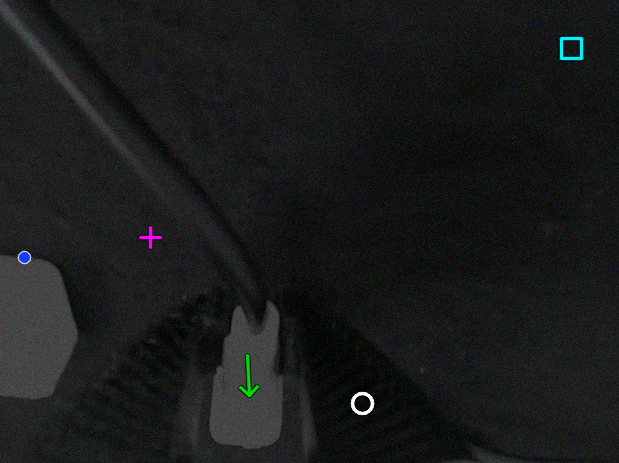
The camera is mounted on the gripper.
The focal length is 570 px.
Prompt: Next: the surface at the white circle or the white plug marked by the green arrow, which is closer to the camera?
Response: The surface at the white circle

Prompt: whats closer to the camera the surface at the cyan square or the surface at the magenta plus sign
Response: The surface at the cyan square

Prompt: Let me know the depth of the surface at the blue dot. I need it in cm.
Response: 13.1 centimeters

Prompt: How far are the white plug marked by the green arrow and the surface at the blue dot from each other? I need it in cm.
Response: 6.2 centimeters

